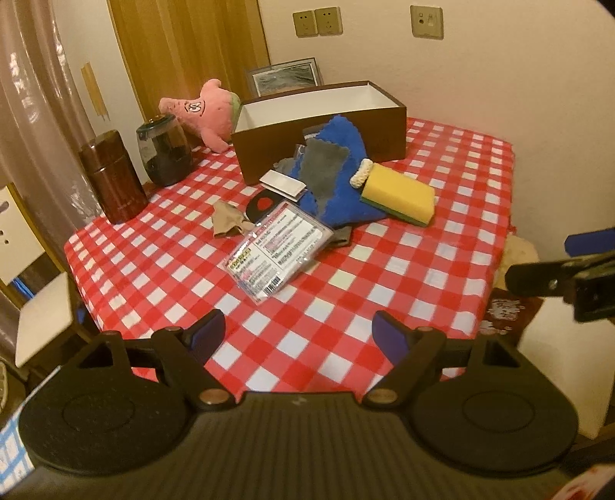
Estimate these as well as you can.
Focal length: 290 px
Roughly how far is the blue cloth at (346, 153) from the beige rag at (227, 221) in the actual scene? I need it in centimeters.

22

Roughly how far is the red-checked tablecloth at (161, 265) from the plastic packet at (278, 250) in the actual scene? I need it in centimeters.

21

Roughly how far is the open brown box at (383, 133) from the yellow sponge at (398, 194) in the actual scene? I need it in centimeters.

19

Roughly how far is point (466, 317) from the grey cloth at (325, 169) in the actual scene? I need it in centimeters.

31

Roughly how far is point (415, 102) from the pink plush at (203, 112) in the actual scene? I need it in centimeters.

57

